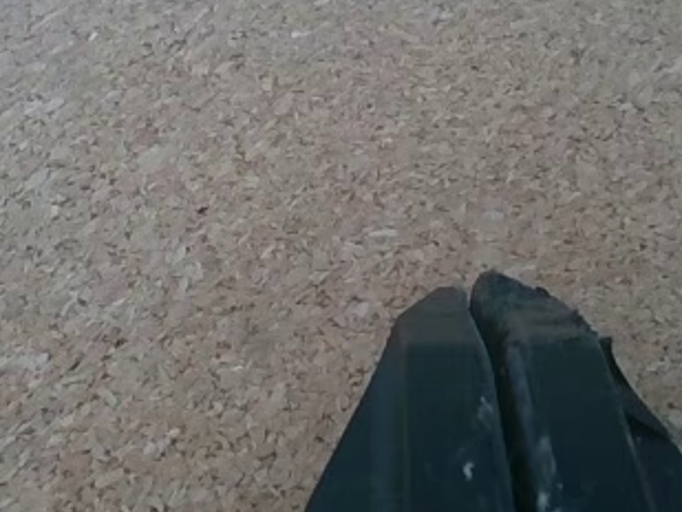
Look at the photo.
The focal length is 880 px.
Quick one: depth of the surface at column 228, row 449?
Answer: 10.2 centimeters
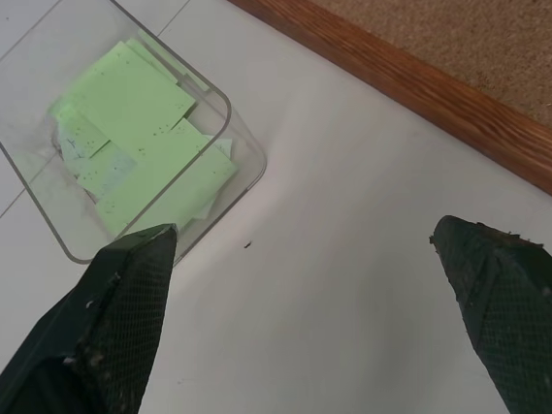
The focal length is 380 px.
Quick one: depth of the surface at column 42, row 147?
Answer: 23.9 centimeters
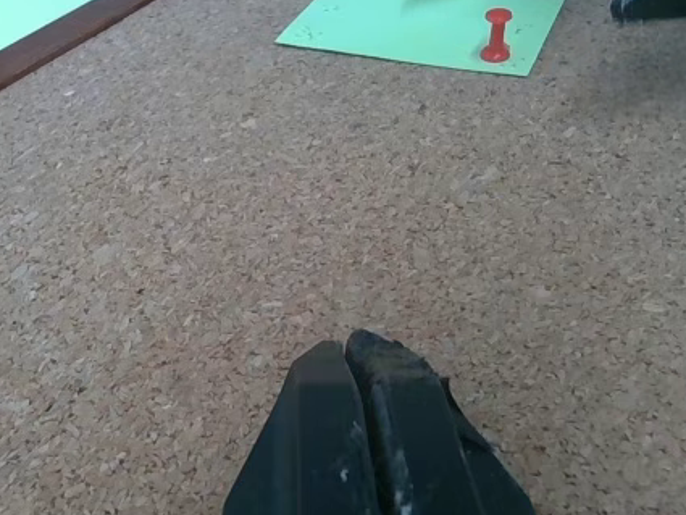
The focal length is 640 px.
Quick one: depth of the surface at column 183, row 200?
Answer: 14.3 centimeters
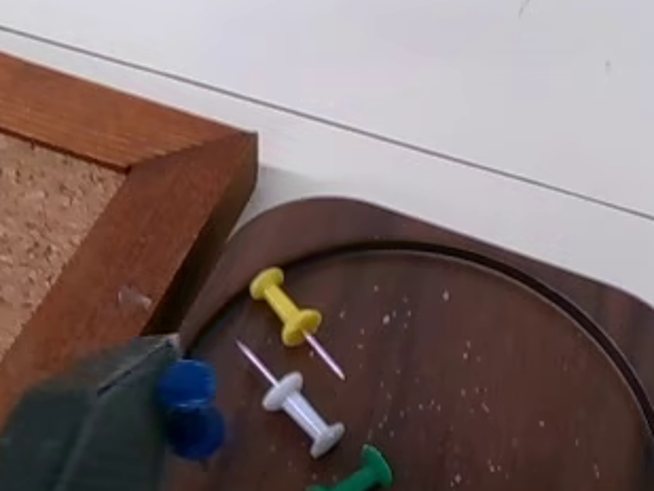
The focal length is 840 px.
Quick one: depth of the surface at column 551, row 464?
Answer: 13.6 centimeters
